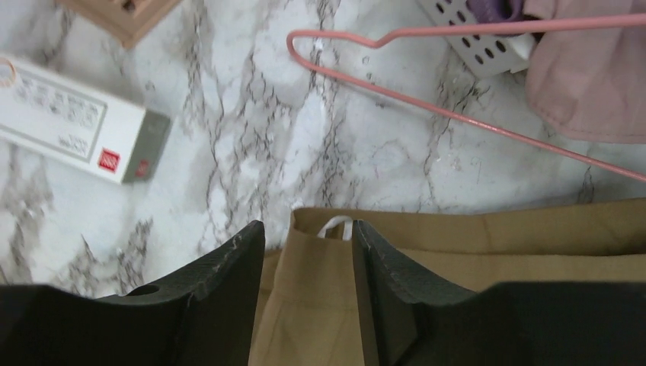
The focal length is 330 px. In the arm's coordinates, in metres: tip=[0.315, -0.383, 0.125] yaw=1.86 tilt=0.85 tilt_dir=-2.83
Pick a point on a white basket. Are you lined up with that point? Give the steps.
White basket: at (494, 55)
Going straight down, the gripper lands at: (319, 208)
Offset right in the picture ~ 0.113 m
Offset up in the picture ~ 0.101 m
Picture right, in the arm's axes = (cos(yaw), sin(yaw)) = (cos(1.86), sin(1.86)) = (-0.285, 0.958)
Picture up, in the arm's axes = (-sin(yaw), cos(yaw)) = (-0.958, -0.285)
Move = offset right * picture right + offset up * picture up = 0.113 * (-0.285, 0.958) + 0.101 * (-0.958, -0.285) = (-0.129, 0.079) m
Target = tip + move = (0.315, -0.383) + (-0.129, 0.079) = (0.186, -0.304) m
Distance to move = sqrt((-0.129)**2 + 0.079**2) = 0.151 m
Lined up (within 0.02 m)? 0.151 >= 0.02, so no
